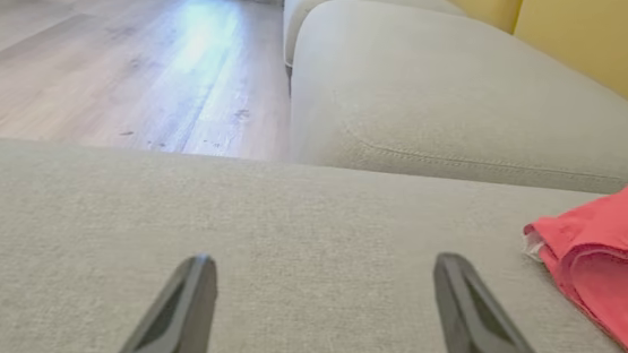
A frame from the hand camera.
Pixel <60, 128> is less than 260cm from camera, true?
Yep
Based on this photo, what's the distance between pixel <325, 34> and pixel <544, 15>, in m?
The 3D distance between pixel <325, 34> and pixel <544, 15> comes to 0.655m.
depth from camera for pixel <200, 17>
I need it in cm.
From the lens, pixel <200, 17> is about 287.1cm away.
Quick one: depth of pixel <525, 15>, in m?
Pixel <525, 15> is at a depth of 1.580m.
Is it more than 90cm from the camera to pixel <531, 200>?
Nope
